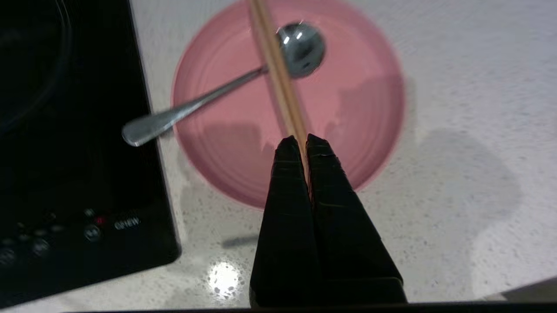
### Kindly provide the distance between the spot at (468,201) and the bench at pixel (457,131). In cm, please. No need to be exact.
~7 centimeters

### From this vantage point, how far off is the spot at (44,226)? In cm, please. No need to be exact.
~25 centimeters

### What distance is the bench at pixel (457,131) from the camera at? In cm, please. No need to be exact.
~27 centimeters

